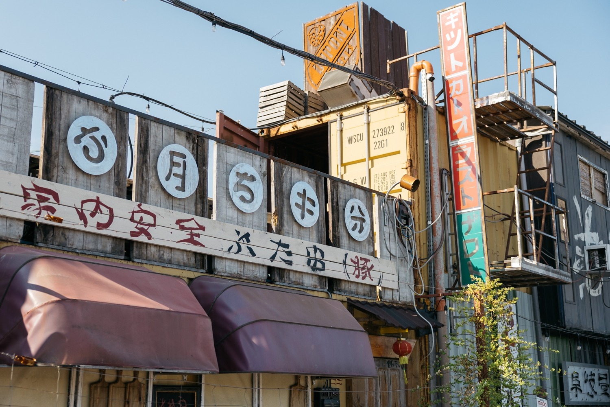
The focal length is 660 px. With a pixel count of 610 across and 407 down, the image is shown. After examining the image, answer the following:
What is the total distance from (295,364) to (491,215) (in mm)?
9074

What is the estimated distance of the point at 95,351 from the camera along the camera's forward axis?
241 inches

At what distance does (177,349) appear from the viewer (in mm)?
6840

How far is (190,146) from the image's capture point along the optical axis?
9.09 meters

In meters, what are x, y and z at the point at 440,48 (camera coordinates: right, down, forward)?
(2.86, -3.27, 13.91)

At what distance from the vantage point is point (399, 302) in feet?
39.9

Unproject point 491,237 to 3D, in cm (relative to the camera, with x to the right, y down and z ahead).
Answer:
(445, 80, 1566)

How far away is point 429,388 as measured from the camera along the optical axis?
12.7 m

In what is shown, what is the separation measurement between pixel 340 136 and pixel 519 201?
577 centimetres

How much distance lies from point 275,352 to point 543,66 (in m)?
11.6

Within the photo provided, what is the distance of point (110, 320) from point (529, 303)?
12958 millimetres

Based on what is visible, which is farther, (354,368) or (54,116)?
(354,368)

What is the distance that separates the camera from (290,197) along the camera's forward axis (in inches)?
413

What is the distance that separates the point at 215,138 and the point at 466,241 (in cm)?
582

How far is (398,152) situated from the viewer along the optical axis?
531 inches

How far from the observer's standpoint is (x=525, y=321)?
53.6 feet

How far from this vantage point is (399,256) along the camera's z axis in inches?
493

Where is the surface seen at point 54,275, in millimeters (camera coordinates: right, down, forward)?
(-2390, 688, 6277)

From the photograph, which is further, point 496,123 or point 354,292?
point 496,123

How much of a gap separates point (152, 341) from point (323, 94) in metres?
9.14

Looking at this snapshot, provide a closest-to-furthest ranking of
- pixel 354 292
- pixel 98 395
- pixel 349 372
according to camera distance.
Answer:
pixel 98 395 → pixel 349 372 → pixel 354 292

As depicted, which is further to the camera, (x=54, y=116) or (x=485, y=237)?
(x=485, y=237)

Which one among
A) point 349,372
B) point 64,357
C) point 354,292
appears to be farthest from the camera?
point 354,292
